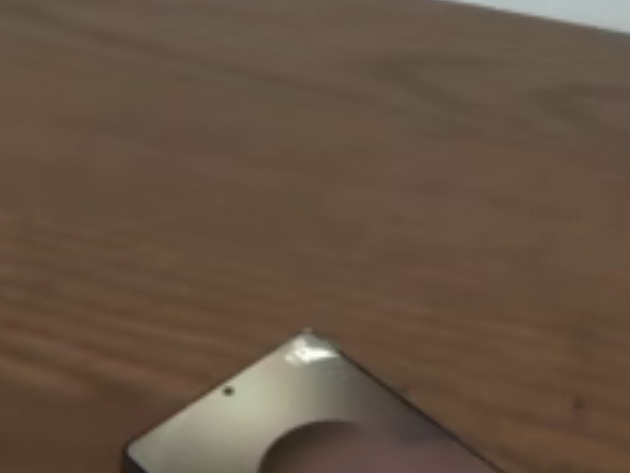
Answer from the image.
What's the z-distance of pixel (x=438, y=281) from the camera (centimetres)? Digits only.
39.7
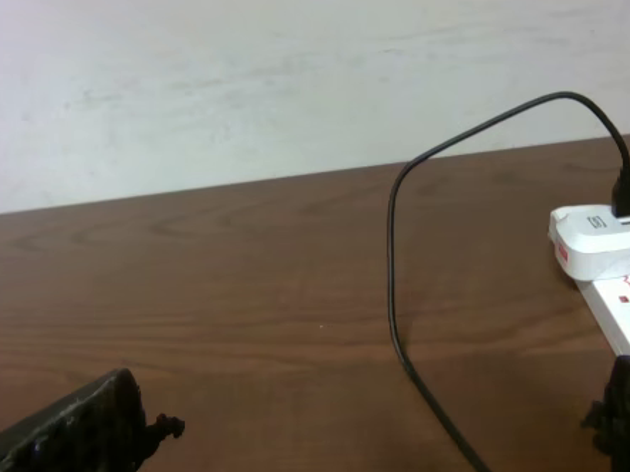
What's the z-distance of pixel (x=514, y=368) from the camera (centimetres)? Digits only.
29.4
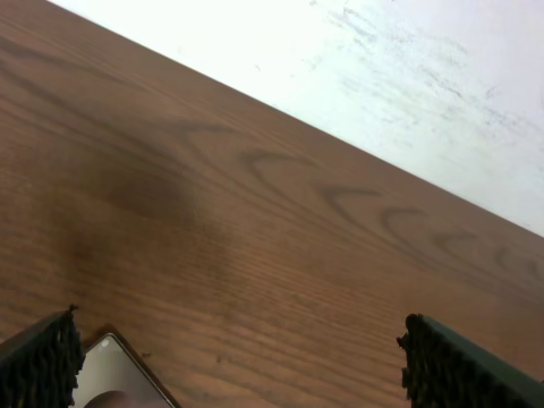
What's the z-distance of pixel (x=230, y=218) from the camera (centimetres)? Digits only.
38.4
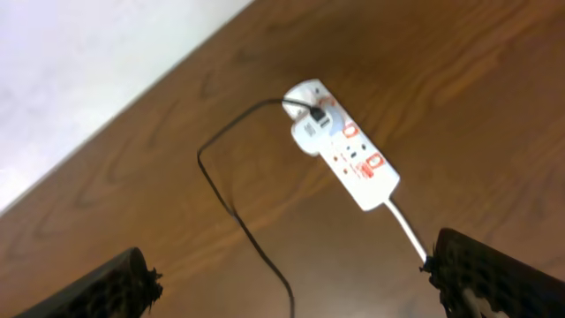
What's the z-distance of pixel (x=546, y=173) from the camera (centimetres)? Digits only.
35.2
